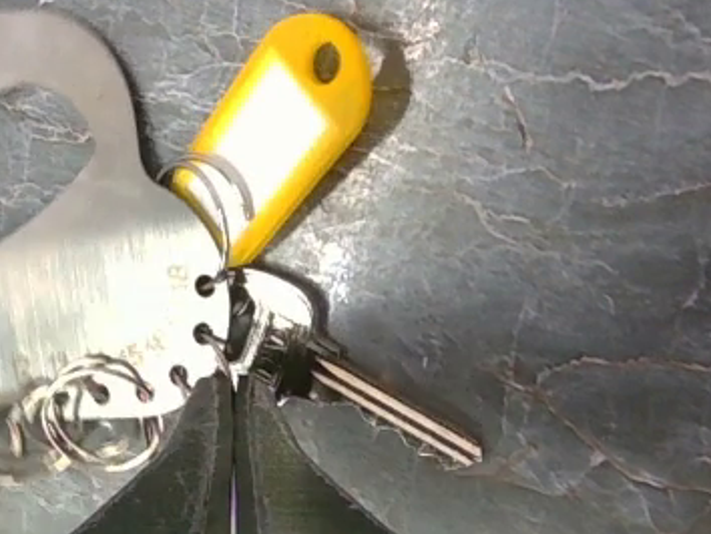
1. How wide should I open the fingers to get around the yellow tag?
About 21 mm
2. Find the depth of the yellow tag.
About 134 mm
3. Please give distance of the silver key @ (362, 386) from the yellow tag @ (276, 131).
About 45 mm
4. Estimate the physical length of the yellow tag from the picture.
About 40 mm
